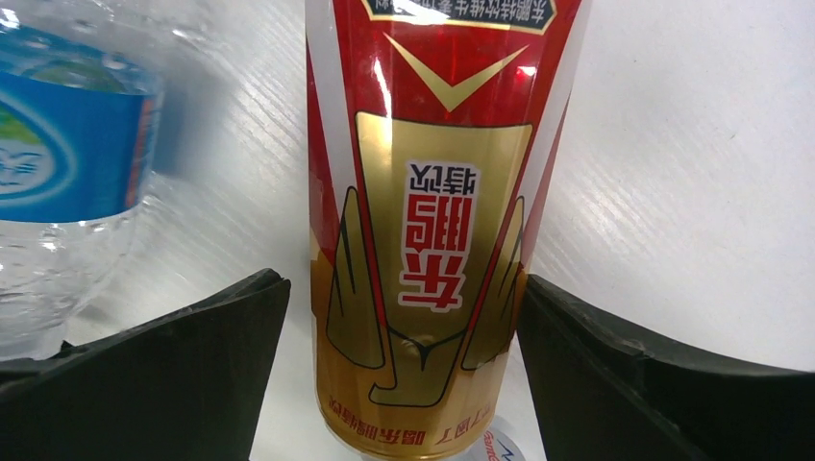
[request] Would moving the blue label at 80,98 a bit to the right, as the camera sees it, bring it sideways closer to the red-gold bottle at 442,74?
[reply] Yes.
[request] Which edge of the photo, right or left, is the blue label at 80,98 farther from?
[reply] Right.
